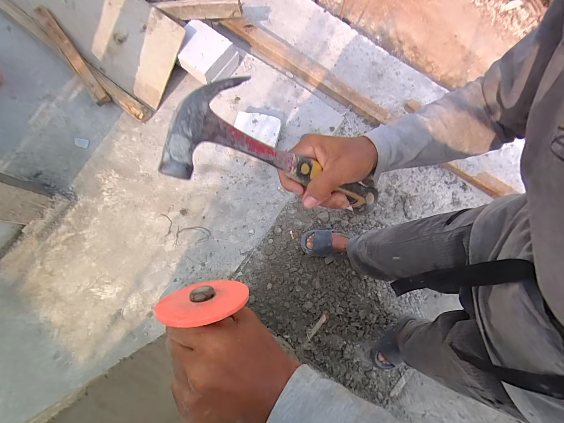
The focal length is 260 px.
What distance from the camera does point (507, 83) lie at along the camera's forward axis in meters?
0.278

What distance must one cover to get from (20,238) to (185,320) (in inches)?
55.02

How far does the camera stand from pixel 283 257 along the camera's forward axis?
1.175 metres

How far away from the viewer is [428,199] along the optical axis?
1.301m

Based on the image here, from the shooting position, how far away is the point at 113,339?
106.6 centimetres

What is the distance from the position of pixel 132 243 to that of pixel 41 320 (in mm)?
457

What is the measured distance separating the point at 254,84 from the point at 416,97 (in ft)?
2.856

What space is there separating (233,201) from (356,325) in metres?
0.770

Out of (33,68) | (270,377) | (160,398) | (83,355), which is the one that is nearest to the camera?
(270,377)

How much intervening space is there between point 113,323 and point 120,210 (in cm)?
47.9

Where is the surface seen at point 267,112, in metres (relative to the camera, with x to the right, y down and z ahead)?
(-0.072, -0.496, 1.314)

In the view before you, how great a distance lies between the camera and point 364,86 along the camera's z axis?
4.618 ft

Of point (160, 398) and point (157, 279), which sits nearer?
point (160, 398)

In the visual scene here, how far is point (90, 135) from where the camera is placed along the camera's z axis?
4.178ft

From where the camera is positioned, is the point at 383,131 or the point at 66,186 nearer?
the point at 383,131

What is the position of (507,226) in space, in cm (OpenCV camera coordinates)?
(34.8, 2.3, 40.5)

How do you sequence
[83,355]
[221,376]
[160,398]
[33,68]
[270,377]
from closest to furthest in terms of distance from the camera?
[221,376]
[270,377]
[160,398]
[83,355]
[33,68]

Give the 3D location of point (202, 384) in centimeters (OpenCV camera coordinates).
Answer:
(-5.6, 12.3, 18.7)

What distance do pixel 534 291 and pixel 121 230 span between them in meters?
1.332

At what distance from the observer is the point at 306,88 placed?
134.8 cm

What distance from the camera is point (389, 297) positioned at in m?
1.164

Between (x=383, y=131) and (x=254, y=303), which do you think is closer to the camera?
(x=383, y=131)

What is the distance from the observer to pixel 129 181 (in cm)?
122.9
